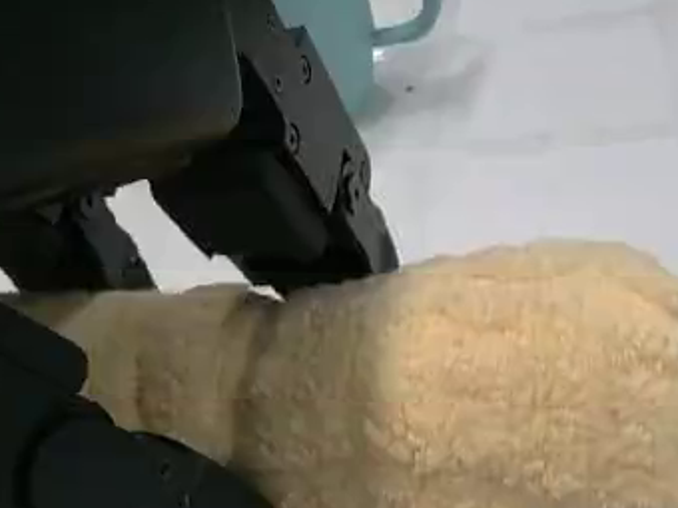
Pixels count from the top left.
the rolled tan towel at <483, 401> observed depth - 13.1 cm
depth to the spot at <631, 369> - 13.0 cm
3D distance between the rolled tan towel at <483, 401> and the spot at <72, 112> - 8.6 cm
